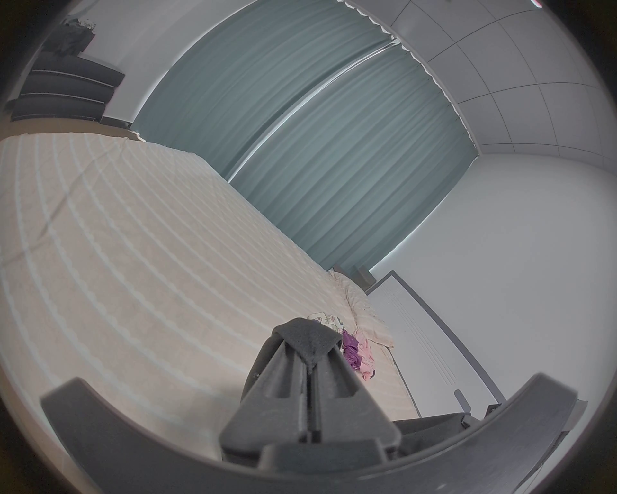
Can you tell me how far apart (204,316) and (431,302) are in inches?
55.30

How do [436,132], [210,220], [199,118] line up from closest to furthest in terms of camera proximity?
[210,220]
[199,118]
[436,132]

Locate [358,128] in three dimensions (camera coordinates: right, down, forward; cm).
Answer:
(49.5, -113.9, 135.9)

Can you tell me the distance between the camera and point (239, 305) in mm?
445

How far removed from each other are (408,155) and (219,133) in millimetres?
1918

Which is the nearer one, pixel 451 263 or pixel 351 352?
pixel 351 352

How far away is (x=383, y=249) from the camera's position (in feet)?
6.053

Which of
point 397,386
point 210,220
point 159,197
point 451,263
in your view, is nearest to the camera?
point 159,197

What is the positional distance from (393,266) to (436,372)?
1103mm

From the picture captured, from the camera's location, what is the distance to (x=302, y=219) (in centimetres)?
164.7

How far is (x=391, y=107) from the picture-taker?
4.190 ft

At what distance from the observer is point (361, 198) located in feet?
5.266

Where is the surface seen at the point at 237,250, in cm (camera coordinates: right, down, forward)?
(-28.4, 1.4, 65.0)

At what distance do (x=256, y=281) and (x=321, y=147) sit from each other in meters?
1.377

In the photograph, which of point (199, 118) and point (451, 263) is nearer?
point (451, 263)

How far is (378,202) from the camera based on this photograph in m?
1.627

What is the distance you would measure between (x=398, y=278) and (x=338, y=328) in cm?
111.7

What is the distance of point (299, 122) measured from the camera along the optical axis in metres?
1.321

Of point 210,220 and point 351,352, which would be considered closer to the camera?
point 351,352

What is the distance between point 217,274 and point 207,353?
0.808ft

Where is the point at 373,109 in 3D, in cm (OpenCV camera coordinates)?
(65.4, -135.3, 129.0)

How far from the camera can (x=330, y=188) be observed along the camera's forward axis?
1556 millimetres

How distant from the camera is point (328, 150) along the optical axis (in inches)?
56.29
